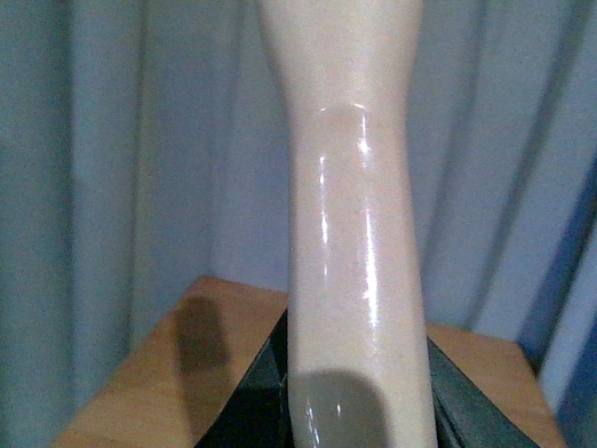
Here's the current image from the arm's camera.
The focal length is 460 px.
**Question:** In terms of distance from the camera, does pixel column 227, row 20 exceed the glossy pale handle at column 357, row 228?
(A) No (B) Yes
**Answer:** B

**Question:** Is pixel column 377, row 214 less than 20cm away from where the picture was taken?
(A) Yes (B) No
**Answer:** A

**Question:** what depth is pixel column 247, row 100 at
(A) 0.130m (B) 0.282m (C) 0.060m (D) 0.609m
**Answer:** D

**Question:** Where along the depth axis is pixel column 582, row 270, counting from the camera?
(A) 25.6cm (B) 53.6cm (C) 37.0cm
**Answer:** B

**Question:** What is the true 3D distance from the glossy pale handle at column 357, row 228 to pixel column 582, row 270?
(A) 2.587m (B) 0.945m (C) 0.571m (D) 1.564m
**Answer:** C

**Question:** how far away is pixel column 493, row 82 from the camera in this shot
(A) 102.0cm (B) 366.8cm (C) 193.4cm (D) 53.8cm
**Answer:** D

